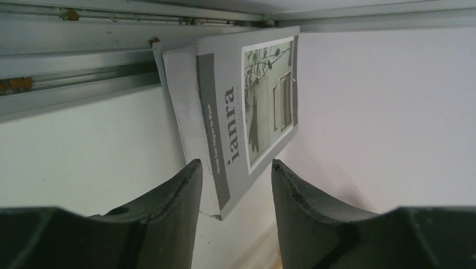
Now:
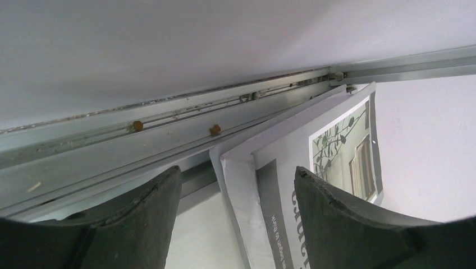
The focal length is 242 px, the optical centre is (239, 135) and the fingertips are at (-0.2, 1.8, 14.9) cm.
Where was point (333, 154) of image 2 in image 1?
[261, 74]
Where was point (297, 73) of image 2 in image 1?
[234, 11]
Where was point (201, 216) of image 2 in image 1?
[138, 105]
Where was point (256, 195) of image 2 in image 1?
[195, 83]
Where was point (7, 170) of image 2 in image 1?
out of view
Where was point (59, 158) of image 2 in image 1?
out of view
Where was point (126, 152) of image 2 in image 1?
[59, 40]
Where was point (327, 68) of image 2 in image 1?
[261, 15]
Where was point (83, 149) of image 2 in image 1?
[9, 23]
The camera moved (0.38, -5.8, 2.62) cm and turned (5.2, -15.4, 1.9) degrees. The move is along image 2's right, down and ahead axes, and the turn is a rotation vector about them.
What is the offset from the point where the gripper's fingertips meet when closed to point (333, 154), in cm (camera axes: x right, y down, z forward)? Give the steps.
In image 1: (261, 74)
Lens distortion: small
Corrected for the turn = (261, 74) rotated by (-5.2, 15.4, -1.9) degrees = (327, 92)
Parallax in y = 92 - 154 = -62 px
Pixels from centre = 92 - 135 = -43 px
Depth = (focal length × move down - pixels from centre × move ahead) / parallax = (242 × (-5.8) - (-43) × 2.62) / (-62) = (-1403.6 - (-112.66)) / (-62) = -1290.94 / (-62) = 20.8 cm
Right of the camera = (x - centre x) × depth / focal length = (333 - 239) × 20.8 / 242 = 8.1 cm
Down from the camera = (y - centre y) × depth / focal length = (154 - 135) × 20.8 / 242 = 1.6 cm
Offset = (right, down, depth) - fingertips = (8.1, 1.6, 20.8) - (-0.2, 1.8, 14.9) = (8.3, -0.2, 5.9) cm
Between the fingers? no
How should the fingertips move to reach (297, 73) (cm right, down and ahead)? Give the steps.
In image 1: (234, 11)
Lens distortion: small
Corrected for the turn = (234, 11) rotated by (-5.2, 15.4, -1.9) degrees = (295, 34)
Parallax in y = 34 - 73 = -39 px
Pixels from centre = 34 - 135 = -101 px
Depth = (focal length × move down - pixels from centre × move ahead) / parallax = (242 × (-5.8) - (-101) × 2.62) / (-39) = (-1403.6 - (-264.62)) / (-39) = -1138.98 / (-39) = 29.2 cm
Right of the camera = (x - centre x) × depth / focal length = (297 - 239) × 29.2 / 242 = 7.0 cm
Down from the camera = (y - centre y) × depth / focal length = (73 - 135) × 29.2 / 242 = -7.5 cm
Offset = (right, down, depth) - fingertips = (7.0, -7.5, 29.2) - (-0.2, 1.8, 14.9) = (7.2, -9.3, 14.3) cm
Between the fingers? no
